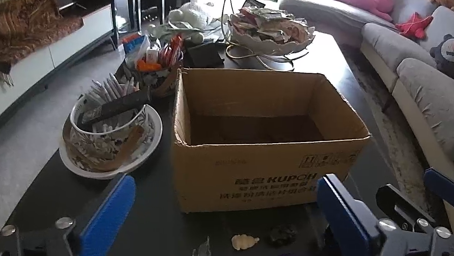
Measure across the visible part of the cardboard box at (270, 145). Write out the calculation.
True size ≈ 20.6 cm
Edge pixels: (269, 70), (271, 207)
Size in pixels = √((271 − 269)² + (207 − 70)²) = 137 px
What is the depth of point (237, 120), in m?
0.363
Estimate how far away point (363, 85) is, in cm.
149.2
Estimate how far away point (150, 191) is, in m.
0.334
